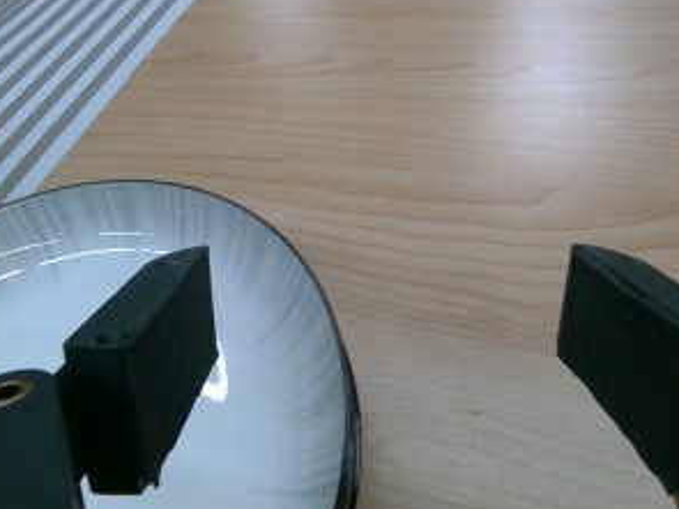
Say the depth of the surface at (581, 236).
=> about 0.21 meters
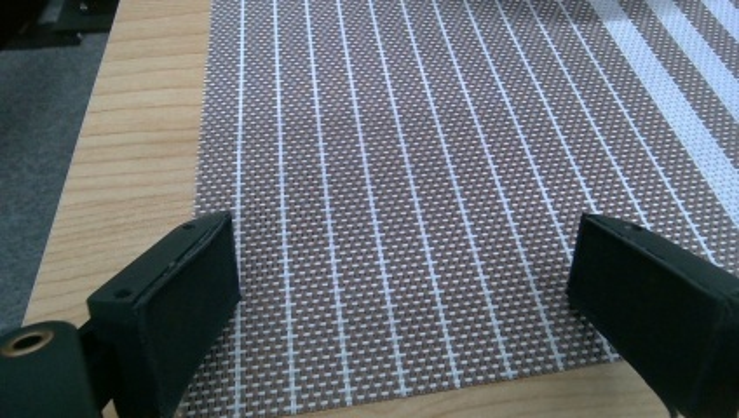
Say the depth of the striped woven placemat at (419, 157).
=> about 0.12 meters
